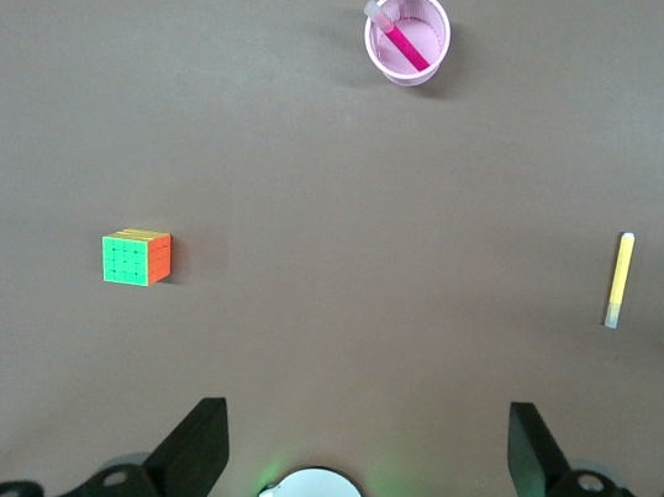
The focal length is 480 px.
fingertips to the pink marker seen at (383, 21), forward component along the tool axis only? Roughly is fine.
36 cm
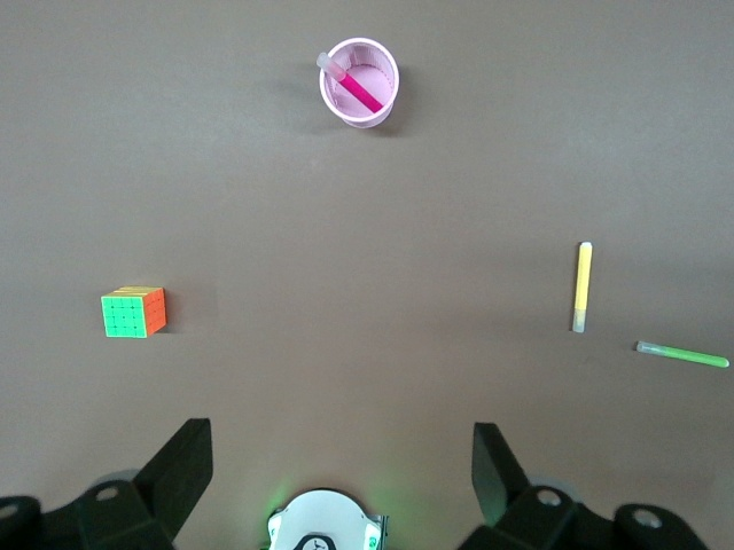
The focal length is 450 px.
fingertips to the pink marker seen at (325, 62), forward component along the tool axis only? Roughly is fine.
34 cm
